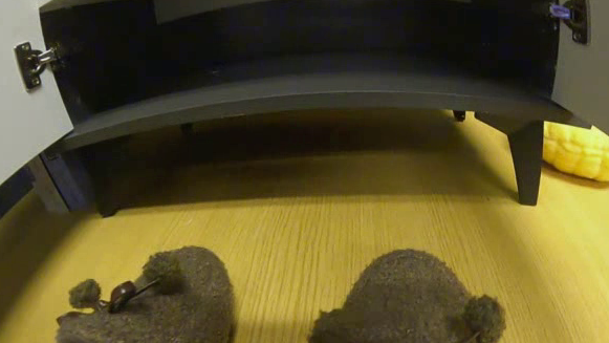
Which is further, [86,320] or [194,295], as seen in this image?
[194,295]

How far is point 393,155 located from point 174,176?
0.839ft

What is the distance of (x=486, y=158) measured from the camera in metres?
0.36

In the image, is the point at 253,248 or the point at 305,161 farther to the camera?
the point at 305,161

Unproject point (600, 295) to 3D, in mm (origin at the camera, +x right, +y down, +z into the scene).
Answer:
(228, 84, 164)

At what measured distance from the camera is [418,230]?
0.25 meters

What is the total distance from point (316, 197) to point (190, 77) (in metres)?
0.24

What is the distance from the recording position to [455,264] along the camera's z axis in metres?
0.21

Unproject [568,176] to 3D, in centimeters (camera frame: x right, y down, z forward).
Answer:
(32.4, -2.1, 32.4)

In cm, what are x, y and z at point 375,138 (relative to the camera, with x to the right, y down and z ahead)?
(8.9, -5.0, 42.1)

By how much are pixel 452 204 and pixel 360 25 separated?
1.086 ft

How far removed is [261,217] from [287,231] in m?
0.03

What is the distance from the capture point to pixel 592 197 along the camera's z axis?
0.28 metres

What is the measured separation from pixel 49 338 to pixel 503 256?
36.5 centimetres

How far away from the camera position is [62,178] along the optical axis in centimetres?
33.5

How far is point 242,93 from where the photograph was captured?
25.5cm

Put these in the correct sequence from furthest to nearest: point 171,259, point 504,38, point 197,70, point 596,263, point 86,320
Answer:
point 197,70 → point 504,38 → point 596,263 → point 171,259 → point 86,320

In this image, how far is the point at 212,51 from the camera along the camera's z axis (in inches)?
18.71

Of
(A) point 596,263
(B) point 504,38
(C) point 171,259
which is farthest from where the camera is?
(B) point 504,38

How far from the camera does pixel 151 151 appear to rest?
47.9 centimetres

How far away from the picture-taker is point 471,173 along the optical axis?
33.2 centimetres

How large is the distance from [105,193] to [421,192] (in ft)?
1.06

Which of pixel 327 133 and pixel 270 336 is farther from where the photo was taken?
pixel 327 133
